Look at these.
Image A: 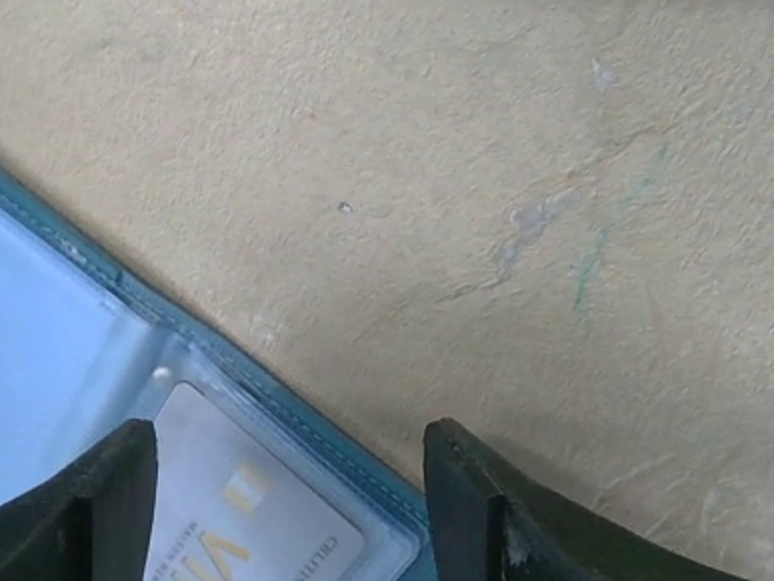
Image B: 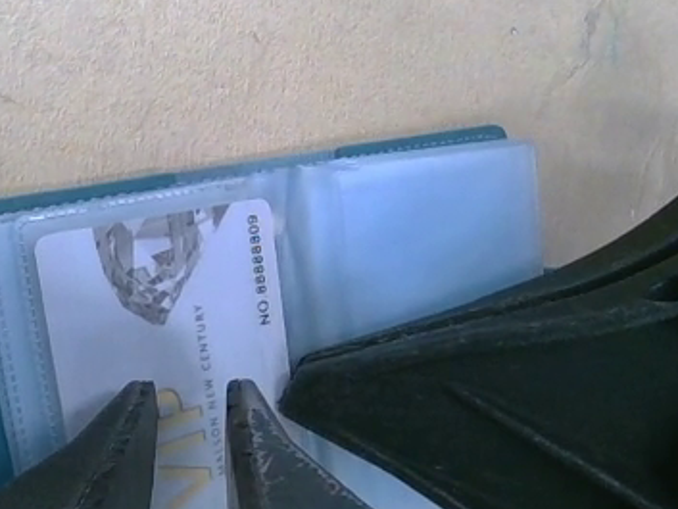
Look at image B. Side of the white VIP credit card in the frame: left.
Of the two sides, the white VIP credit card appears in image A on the left.
